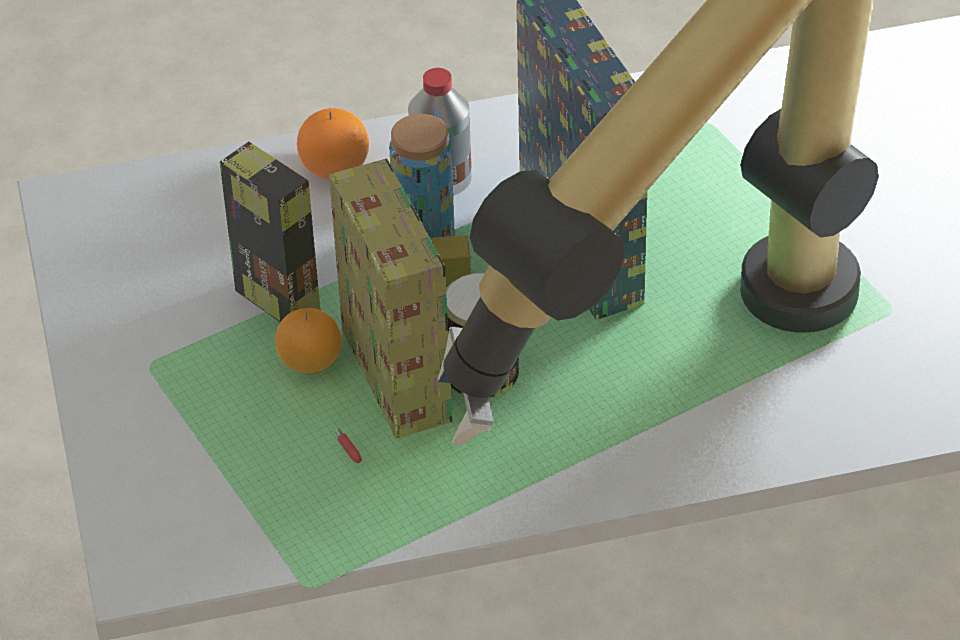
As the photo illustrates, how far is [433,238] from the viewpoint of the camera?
2.90m

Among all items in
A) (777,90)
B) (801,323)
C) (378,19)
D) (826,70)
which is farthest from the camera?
(378,19)

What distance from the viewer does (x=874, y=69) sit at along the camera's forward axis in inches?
123.24

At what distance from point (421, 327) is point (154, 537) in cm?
32.4

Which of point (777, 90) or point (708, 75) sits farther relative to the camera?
point (777, 90)

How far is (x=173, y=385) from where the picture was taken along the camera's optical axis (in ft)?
9.27

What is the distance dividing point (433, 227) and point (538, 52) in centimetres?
23.6

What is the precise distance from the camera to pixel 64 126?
4.17 meters

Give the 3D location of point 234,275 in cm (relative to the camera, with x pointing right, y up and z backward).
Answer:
(-25.1, 4.6, -289.6)

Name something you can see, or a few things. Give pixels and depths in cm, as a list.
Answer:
- jar (425,170): 284.8 cm
- box (269,232): 279.1 cm

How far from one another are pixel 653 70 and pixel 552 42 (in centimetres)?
28.8

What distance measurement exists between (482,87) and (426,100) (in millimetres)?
1279

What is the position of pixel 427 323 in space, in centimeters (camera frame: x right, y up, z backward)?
(-5.0, -0.3, -267.0)

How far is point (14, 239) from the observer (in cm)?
400.3

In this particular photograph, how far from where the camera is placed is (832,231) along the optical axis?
108.89 inches

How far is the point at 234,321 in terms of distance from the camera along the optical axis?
2886mm

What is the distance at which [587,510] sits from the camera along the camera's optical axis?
2702 mm

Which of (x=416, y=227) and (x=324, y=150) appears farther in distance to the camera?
(x=324, y=150)
